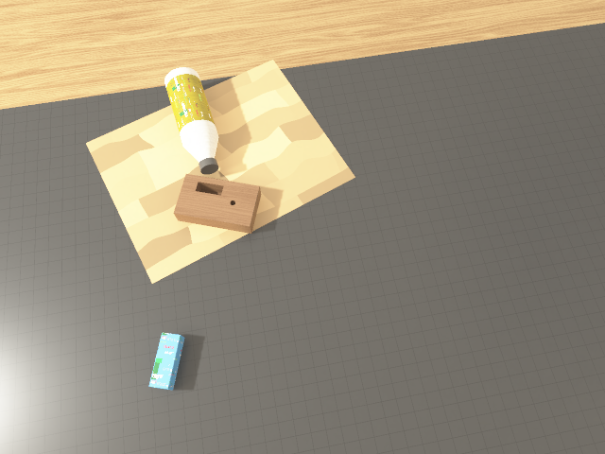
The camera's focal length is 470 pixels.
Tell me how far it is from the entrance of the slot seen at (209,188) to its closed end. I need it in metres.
0.03

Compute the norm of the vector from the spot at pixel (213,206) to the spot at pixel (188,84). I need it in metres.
0.22

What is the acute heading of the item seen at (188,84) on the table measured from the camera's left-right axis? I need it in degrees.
71

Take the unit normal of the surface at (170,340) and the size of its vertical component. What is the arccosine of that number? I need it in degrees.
0

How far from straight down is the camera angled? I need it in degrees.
22

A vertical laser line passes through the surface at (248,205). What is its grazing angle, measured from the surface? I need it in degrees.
90

